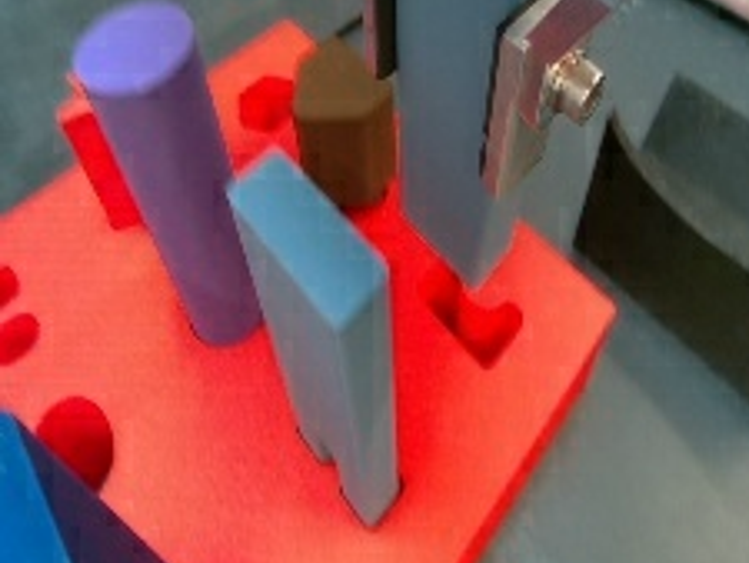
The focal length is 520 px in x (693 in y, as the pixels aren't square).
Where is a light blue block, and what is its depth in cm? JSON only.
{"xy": [321, 288], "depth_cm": 10.6}
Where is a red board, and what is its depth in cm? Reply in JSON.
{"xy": [211, 468], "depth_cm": 18.8}
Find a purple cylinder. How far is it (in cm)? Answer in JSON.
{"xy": [141, 64], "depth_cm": 14.2}
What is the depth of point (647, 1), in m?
0.42
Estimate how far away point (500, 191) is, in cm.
14.0
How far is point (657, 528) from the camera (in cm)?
22.6
